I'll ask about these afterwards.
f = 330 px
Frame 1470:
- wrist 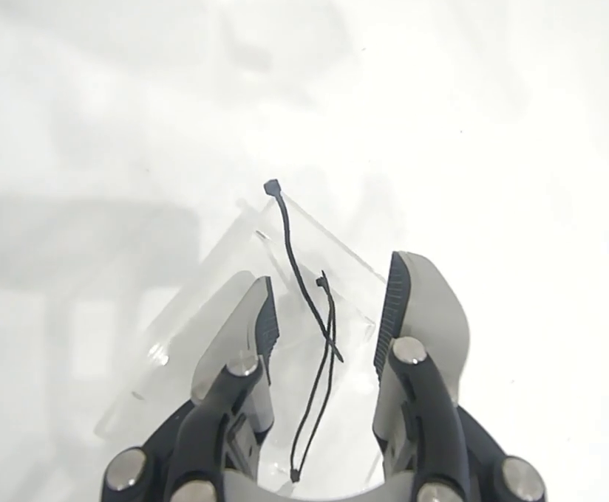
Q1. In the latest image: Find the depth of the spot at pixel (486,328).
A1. 0.202 m.

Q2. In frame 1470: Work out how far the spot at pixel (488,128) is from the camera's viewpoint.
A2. 0.210 m.

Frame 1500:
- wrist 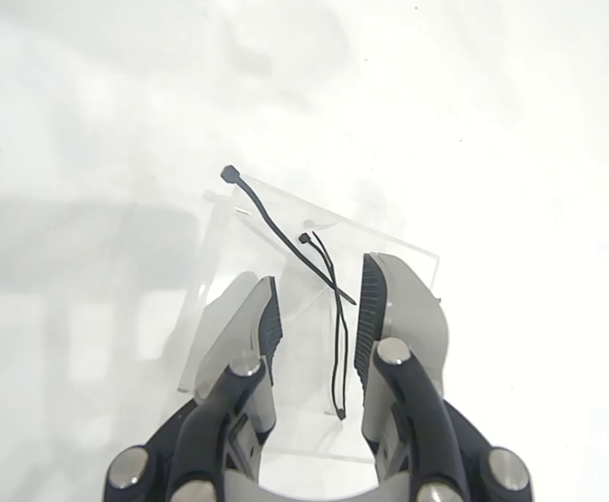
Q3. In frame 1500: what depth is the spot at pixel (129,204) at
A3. 0.143 m.

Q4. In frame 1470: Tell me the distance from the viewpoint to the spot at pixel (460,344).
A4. 0.082 m.

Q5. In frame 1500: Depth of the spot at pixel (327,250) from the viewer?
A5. 0.172 m.

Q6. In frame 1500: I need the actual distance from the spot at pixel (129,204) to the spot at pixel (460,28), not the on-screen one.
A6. 0.218 m.

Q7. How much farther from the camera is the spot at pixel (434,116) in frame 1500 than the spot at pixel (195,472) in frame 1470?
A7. 0.141 m.

